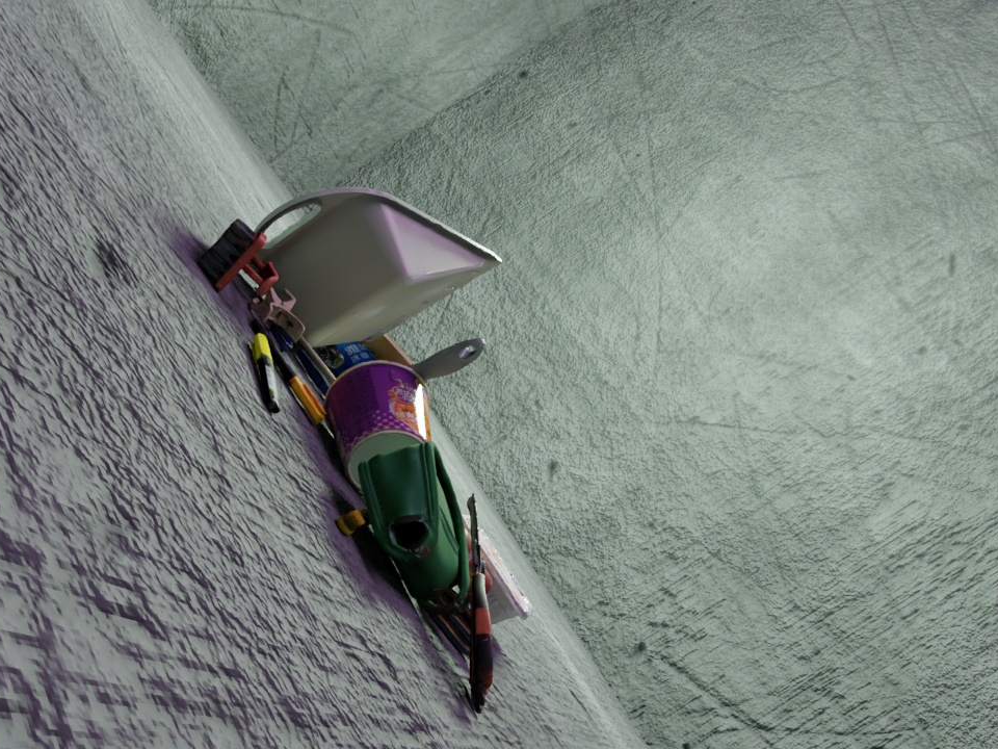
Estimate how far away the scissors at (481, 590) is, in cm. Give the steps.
Edge pixels: (474, 495), (476, 713)
True size across the view ≈ 19.3 cm
Apparent size = √((476 − 474)² + (713 − 495)²) = 218 px
Focal length ≈ 950 px
Distance from the camera = focal length × true size ÷ apparent size = 950 × 19.3 ÷ 218 = 84.1 cm
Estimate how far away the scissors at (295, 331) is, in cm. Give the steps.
Edge pixels: (254, 298), (334, 381)
True size across the view ≈ 13.1 cm
Apparent size = √((334 − 254)² + (381 − 298)²) = 115 px
Distance from the camera = focal length × true size ÷ apparent size = 950 × 13.1 ÷ 115 = 108.2 cm
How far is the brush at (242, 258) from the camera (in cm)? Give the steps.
Edge pixels: (265, 233), (212, 287)
True size across the view ≈ 7.5 cm
Apparent size = √((265 − 212)² + (287 − 233)²) = 76 px
Distance from the camera = focal length × true size ÷ apparent size = 950 × 7.5 ÷ 76 = 93.8 cm
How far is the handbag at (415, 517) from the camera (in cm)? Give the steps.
Edge pixels: (392, 450), (449, 613)
True size across the view ≈ 14.5 cm
Apparent size = √((449 − 392)² + (613 − 450)²) = 173 px
Distance from the camera = focal length × true size ÷ apparent size = 950 × 14.5 ÷ 173 = 79.6 cm
